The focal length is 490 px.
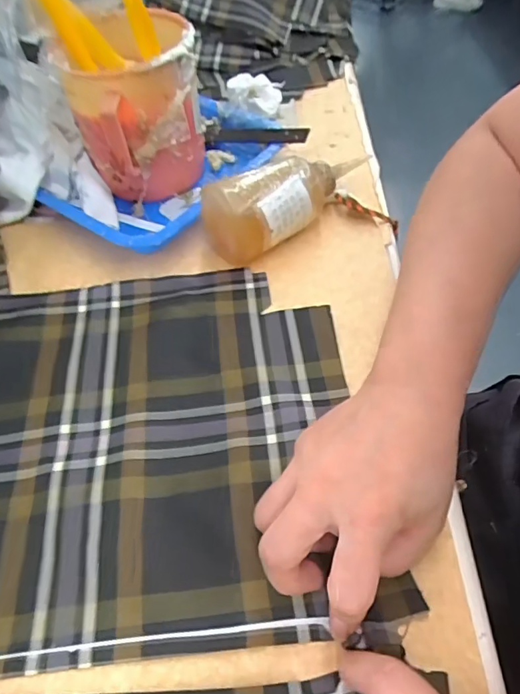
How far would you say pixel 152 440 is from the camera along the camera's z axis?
0.32 metres

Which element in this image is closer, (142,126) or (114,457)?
(114,457)

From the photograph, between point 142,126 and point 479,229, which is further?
point 142,126

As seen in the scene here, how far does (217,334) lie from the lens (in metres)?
0.37

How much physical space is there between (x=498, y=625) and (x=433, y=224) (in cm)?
22.8

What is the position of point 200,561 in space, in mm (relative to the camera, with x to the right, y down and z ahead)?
(-33, 120, 270)

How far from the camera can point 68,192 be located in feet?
1.59

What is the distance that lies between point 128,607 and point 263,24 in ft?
2.17

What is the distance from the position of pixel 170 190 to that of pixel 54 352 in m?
0.20

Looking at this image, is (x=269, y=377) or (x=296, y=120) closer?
(x=269, y=377)

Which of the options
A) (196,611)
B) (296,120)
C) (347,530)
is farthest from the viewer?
(296,120)

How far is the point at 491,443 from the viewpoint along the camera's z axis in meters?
0.34

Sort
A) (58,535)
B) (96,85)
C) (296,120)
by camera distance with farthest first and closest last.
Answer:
(296,120) → (96,85) → (58,535)

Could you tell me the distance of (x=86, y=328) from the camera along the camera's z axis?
1.275 feet

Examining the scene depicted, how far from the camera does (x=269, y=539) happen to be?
0.766ft

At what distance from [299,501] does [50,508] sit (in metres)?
0.16

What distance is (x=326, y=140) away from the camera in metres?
0.53

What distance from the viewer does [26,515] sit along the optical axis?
0.29m

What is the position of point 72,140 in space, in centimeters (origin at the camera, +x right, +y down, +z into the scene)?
(-18.3, -20.1, 48.4)

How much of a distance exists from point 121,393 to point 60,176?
0.823 ft

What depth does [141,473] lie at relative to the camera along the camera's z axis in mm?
305

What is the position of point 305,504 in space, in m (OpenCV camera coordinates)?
(0.022, 0.076, 0.234)

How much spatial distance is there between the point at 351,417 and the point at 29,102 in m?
0.41
